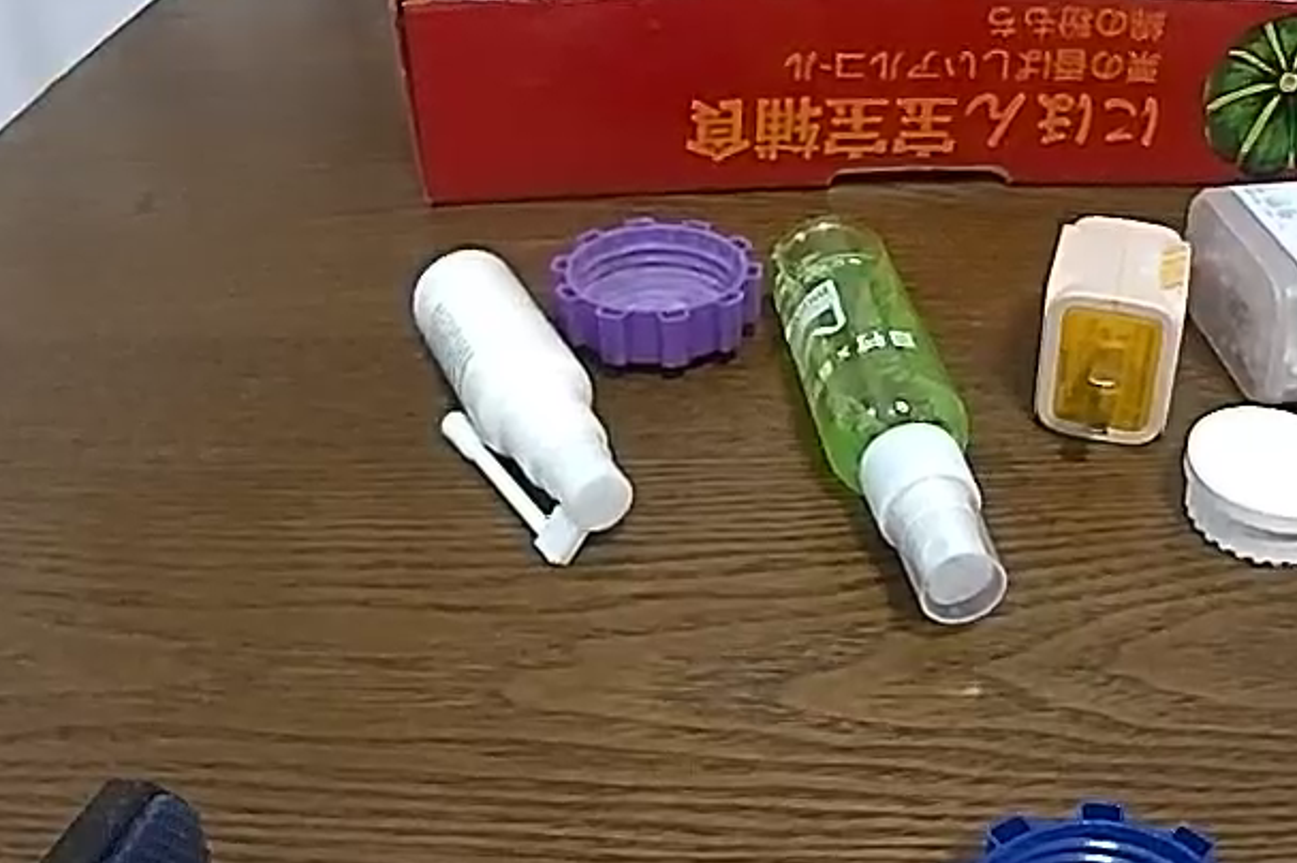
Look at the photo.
If the green spray bottle seen at [879, 385] were slid straight up to the top edge of the photo, would it still be in the left half?
No.

Swinging the camera to the left, is the green spray bottle seen at [879, 385] lost from view later or earlier than the middle of the current shot?
Earlier.

Nudge the yellow plug a little rightward in the picture: are the white bottle seen at [526, 385] and the yellow plug then closer together or further apart?
Further apart.

Measuring horizontal pixel position from the image's left edge, is the white bottle seen at [526, 385] farther from that edge than the yellow plug?
No.

